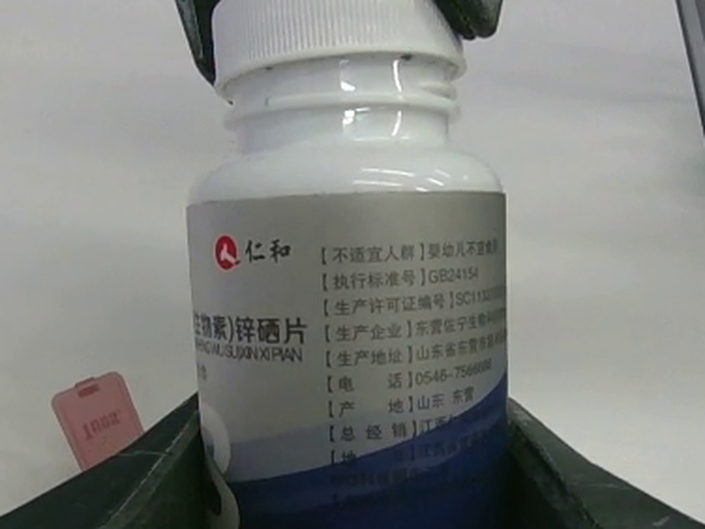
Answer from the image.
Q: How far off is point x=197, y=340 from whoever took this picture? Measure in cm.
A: 11.3 cm.
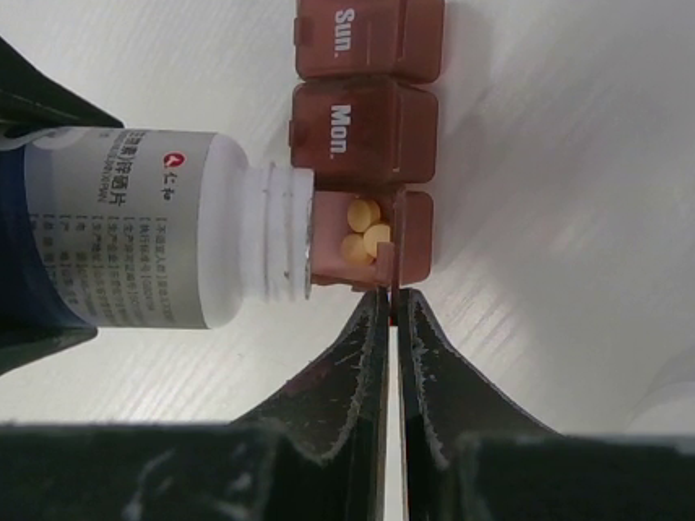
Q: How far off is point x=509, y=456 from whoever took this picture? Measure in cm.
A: 3.3 cm.
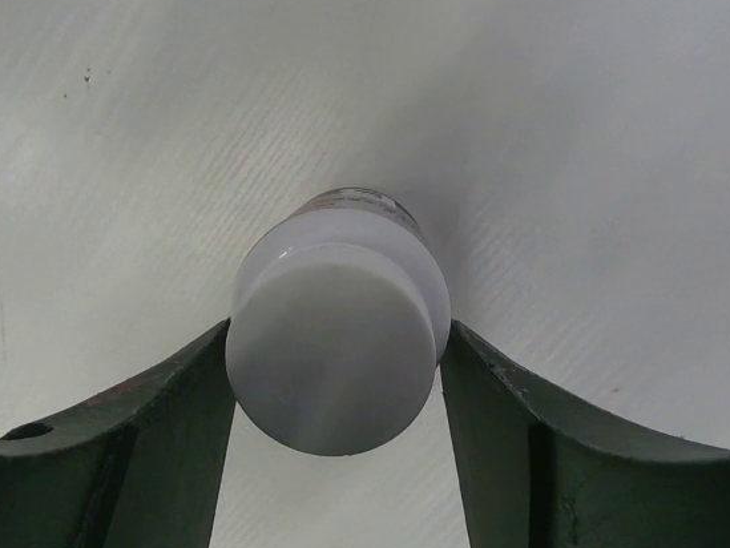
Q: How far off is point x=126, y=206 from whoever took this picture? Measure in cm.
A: 17.6 cm.
